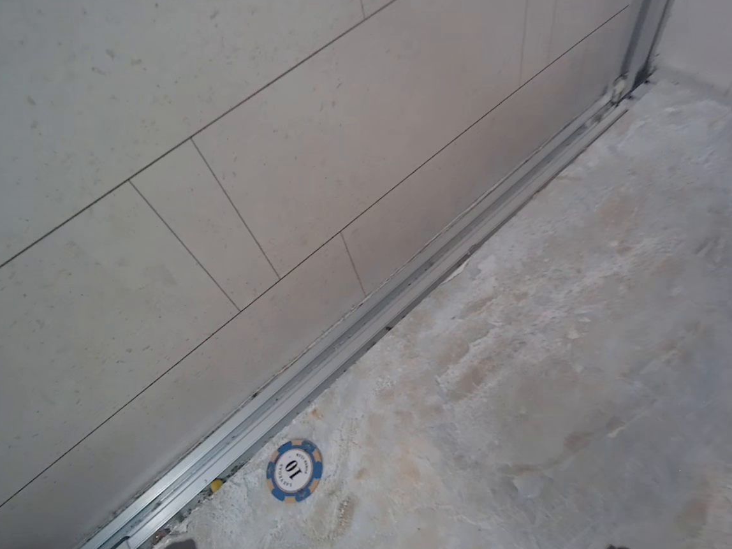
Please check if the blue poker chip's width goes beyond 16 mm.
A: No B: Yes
B

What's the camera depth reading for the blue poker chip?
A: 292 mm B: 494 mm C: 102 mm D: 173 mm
A

